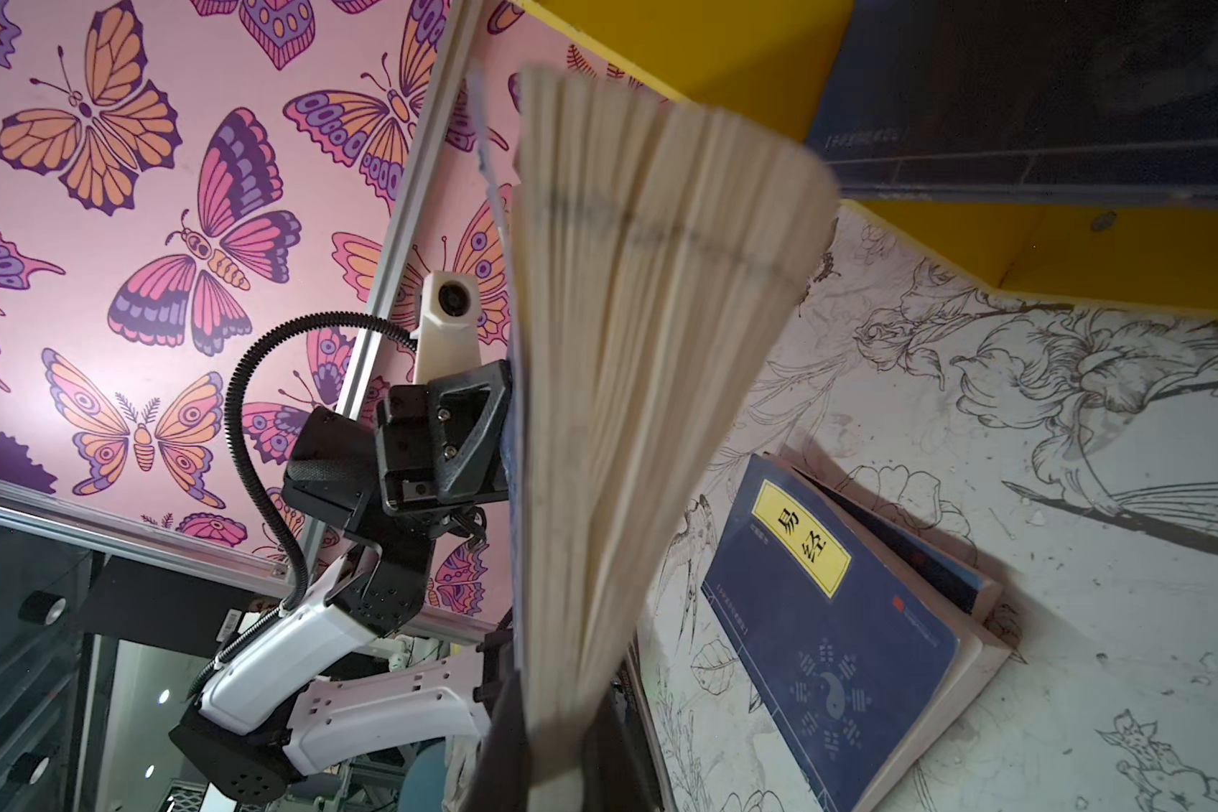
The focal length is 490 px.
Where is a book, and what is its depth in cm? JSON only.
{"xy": [868, 662], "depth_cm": 26.7}
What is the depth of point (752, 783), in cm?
34.2
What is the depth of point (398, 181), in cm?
59.1
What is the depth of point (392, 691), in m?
0.464
